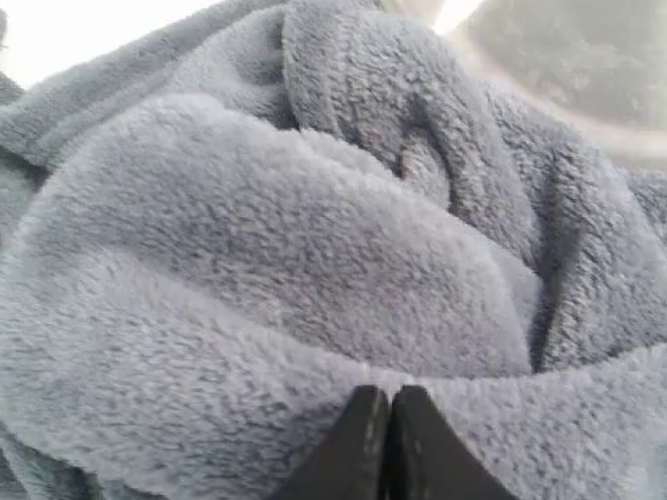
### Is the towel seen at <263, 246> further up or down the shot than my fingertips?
Up.

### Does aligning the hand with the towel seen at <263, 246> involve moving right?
Nope.

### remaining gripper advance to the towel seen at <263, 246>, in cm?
Around 4.6 centimeters.

